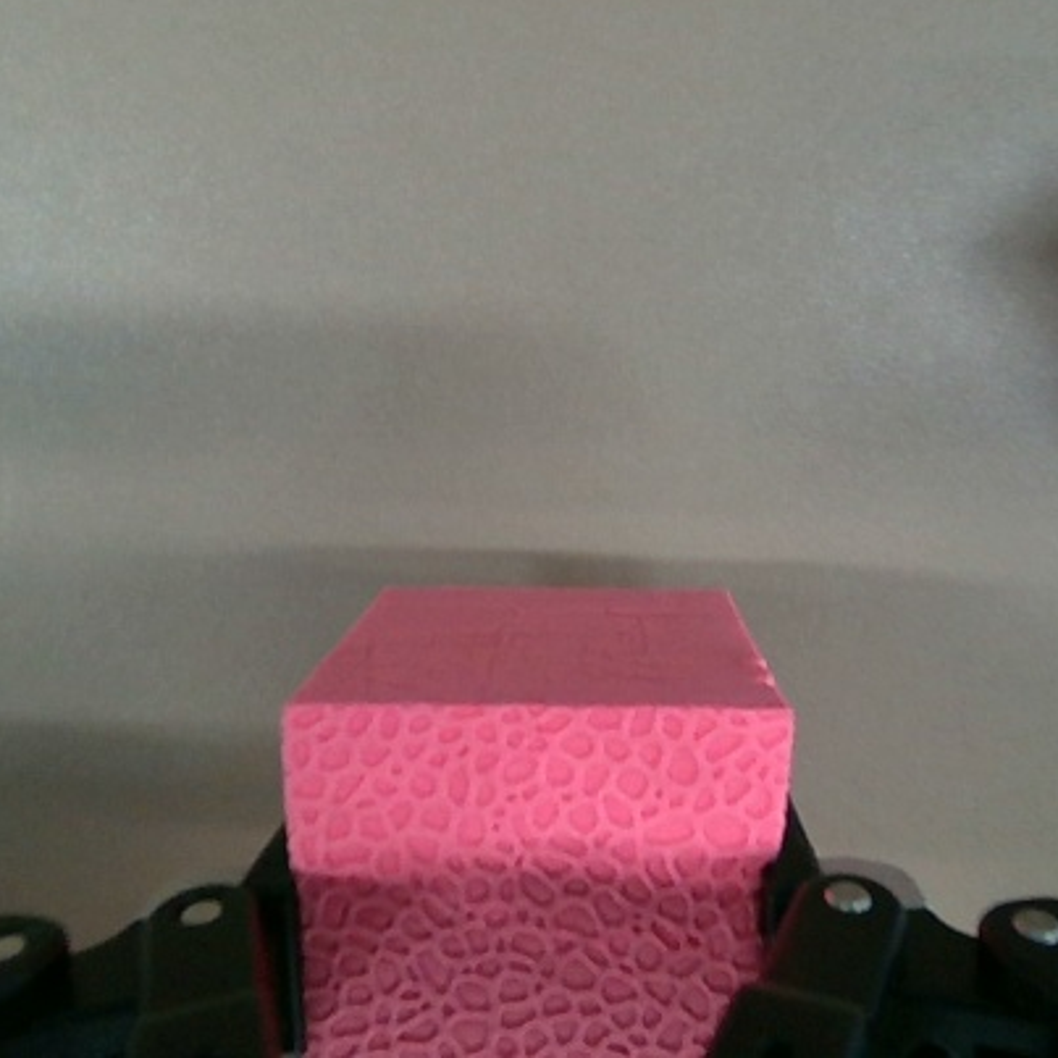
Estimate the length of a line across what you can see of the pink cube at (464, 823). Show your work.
Physical size ≈ 5.9 cm
Edge pixels: (287, 823), (781, 823)
Size in the image = 781 - 287 = 494 px
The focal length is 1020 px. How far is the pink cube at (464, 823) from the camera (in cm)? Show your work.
Distance from the camera = focal length · physical size / size in the image = 1020 · 5.9 / 494 = 12.2 cm
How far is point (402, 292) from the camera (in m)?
0.220
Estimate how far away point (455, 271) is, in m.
0.220
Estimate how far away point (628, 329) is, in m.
0.221
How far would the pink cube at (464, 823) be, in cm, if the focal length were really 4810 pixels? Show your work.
Distance from the camera = focal length · physical size / size in the image = 4810 · 5.9 / 494 = 57.4 cm
